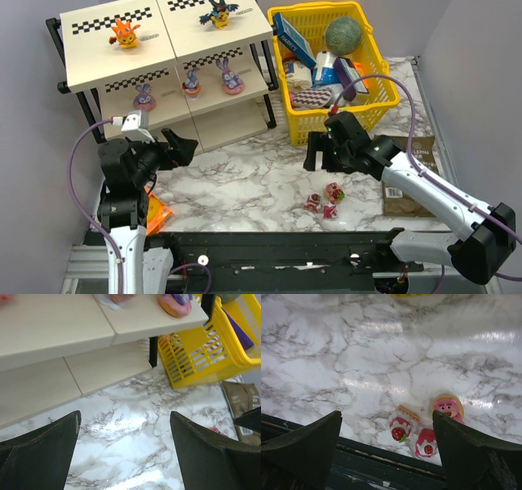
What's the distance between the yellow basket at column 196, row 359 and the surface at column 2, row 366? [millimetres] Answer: 409
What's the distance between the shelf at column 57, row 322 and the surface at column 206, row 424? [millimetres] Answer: 543
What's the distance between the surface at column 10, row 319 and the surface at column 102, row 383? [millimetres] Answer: 258
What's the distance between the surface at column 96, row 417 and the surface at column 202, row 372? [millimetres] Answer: 290
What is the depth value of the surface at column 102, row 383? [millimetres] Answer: 391
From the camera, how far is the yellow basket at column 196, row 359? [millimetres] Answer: 423
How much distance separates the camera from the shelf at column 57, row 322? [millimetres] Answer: 158
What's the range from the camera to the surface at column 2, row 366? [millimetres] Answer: 129
